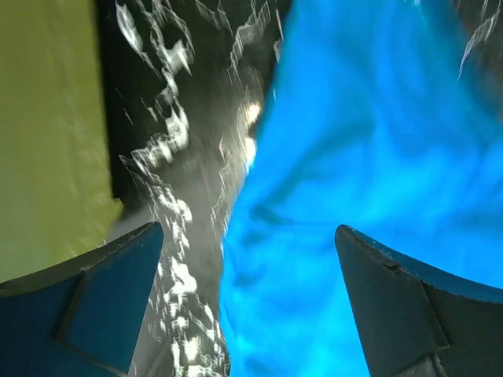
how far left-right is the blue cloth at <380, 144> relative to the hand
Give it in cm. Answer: right by 8.7 cm
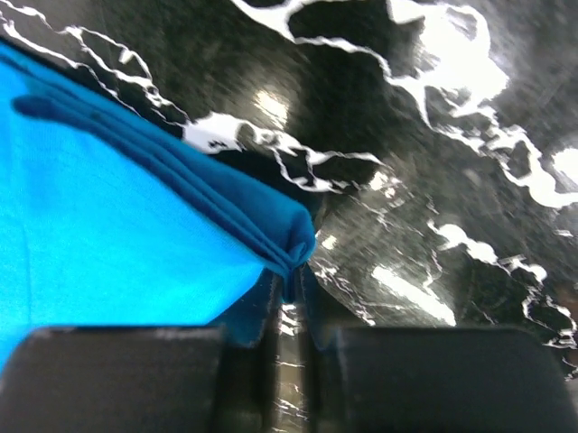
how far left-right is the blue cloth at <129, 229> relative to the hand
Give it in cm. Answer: left by 6.9 cm
